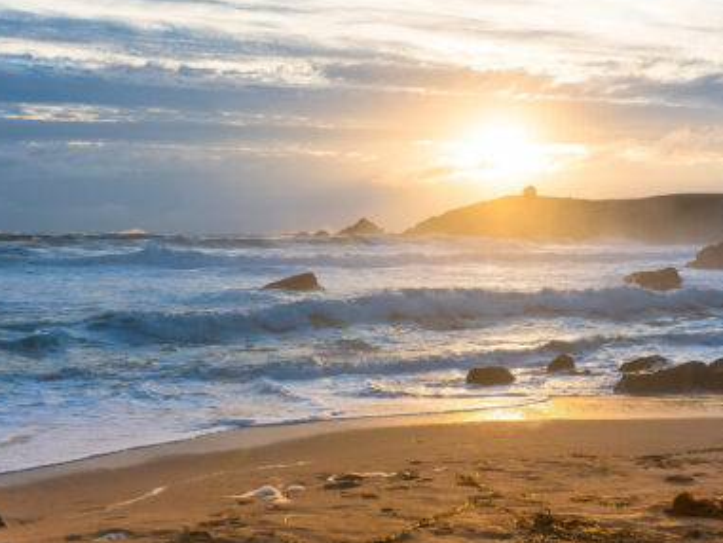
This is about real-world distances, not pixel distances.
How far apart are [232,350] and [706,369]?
7.95m

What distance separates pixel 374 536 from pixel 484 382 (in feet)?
26.7

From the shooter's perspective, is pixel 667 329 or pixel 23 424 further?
pixel 667 329

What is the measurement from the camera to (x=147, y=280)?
29742 millimetres

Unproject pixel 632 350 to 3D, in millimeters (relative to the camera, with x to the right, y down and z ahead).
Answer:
(4795, 1391, 15920)

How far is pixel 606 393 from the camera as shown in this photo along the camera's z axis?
38.3 feet

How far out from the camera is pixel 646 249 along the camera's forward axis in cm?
6323

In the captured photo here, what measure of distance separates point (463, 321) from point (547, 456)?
14.1 metres

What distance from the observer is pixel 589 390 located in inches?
470

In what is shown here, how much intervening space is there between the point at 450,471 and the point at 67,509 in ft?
8.48

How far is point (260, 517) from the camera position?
492 centimetres

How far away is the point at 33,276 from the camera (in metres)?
30.0

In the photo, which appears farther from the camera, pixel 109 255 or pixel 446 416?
pixel 109 255

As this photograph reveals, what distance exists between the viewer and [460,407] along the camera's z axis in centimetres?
1041

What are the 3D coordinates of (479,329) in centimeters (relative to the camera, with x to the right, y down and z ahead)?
(257, 127, 1982)

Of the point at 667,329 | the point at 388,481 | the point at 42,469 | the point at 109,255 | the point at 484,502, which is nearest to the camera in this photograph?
the point at 484,502

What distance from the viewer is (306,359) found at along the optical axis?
14298 mm

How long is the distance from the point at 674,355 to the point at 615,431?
7.04 metres

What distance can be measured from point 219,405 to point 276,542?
660 centimetres

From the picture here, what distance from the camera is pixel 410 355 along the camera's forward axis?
1495 cm

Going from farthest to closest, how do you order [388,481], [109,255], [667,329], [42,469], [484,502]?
[109,255]
[667,329]
[42,469]
[388,481]
[484,502]

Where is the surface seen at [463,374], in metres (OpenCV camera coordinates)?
(1.50, 1.51, 13.26)

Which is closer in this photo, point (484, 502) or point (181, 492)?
point (484, 502)
